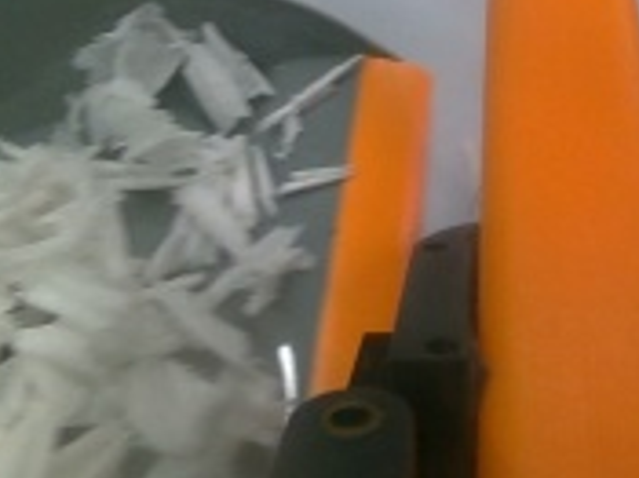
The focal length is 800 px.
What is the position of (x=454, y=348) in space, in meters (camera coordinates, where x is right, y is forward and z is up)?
(0.014, 0.081, -0.011)

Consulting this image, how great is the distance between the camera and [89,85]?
0.21 meters

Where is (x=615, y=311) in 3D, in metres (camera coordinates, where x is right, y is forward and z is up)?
(0.032, 0.082, -0.008)

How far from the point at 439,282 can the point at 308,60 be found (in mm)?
124

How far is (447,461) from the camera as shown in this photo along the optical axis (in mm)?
79

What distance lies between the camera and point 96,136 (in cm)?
20.3

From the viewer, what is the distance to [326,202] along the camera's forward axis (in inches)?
7.13

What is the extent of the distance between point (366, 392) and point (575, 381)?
22 millimetres

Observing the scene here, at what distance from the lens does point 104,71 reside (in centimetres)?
20.9

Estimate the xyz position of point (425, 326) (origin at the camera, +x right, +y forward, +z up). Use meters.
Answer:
(0.011, 0.084, -0.009)

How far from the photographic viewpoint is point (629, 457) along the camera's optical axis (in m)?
0.07

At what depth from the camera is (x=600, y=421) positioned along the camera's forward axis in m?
0.07

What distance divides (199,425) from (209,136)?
77 millimetres

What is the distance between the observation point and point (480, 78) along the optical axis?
0.20 metres

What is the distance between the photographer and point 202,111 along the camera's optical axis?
20.2 cm
